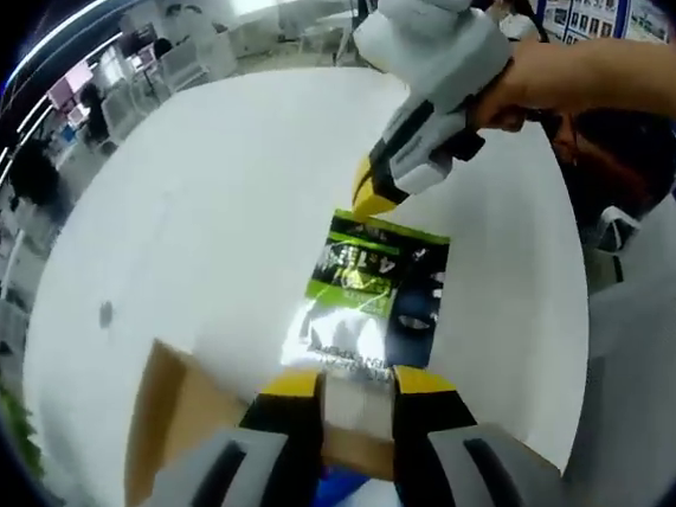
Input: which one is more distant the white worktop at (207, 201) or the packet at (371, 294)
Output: The white worktop.
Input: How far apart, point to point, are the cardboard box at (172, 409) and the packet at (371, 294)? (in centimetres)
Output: Roughly 22.5 centimetres.
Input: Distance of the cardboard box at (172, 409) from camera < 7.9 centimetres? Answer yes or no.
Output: No.
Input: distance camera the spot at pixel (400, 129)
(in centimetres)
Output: Roughly 17.3 centimetres.
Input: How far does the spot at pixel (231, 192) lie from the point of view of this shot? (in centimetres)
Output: Roughly 30.8 centimetres.
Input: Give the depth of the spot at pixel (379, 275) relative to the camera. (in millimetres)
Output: Roughly 226 millimetres.
